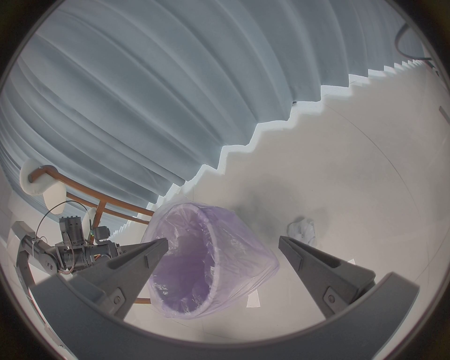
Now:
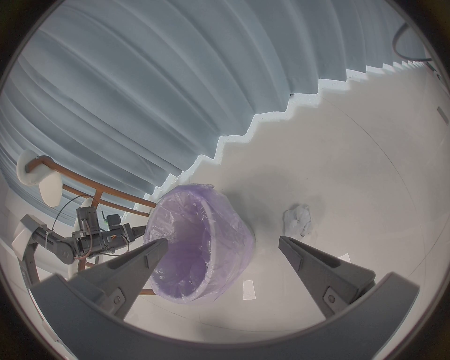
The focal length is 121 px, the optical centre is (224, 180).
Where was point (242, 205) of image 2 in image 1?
[246, 217]
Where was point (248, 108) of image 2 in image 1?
[251, 117]
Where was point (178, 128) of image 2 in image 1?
[181, 139]
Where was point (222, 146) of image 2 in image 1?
[226, 156]
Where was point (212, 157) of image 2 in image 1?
[216, 168]
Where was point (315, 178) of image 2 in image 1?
[320, 189]
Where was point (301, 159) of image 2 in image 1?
[305, 170]
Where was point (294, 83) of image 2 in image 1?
[297, 91]
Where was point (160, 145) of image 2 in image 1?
[163, 156]
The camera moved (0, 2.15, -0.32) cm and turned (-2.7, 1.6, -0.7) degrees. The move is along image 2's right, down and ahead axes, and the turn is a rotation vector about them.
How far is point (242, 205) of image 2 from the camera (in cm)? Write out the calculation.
Match in image 1: (246, 217)
Lens distortion: small
Corrected for the turn = (246, 217) rotated by (2.7, -1.6, 0.7) degrees = (242, 211)
Disparity in y = 211 − 205 = 6 px, too small to triangulate
Depth by eye ≈ 41.9 cm
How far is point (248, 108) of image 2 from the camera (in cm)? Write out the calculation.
Match in image 1: (251, 117)
Lens distortion: too large to triangulate
Depth by eye ≈ 46.3 cm
